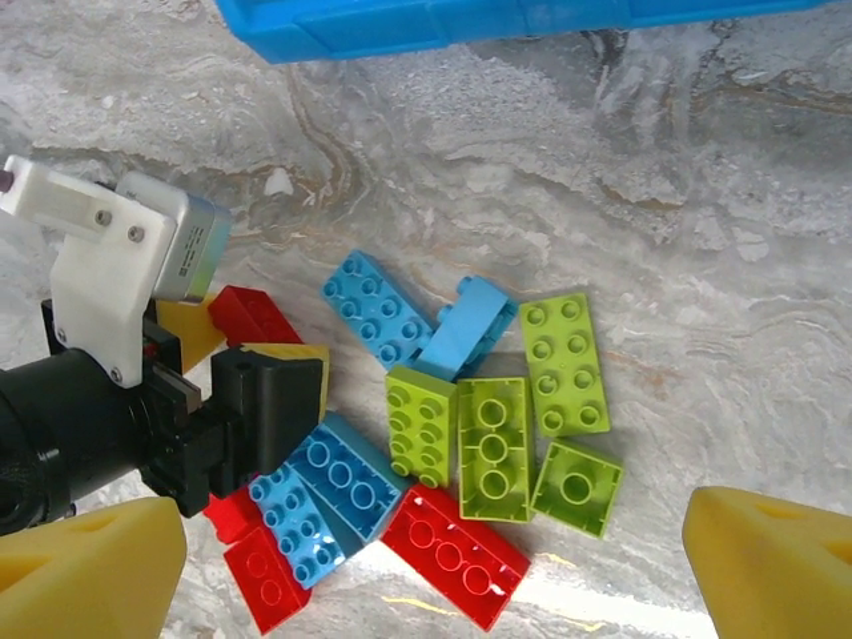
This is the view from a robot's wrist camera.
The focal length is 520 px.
The real-world width of one of the legos is close to 35 millimetres.
The legos lies at roughly 241 millimetres from the camera.
Measured along its longest side, one of the legos is about 63 millimetres.
In camera coordinates, the blue bin has a depth of 246 millimetres.
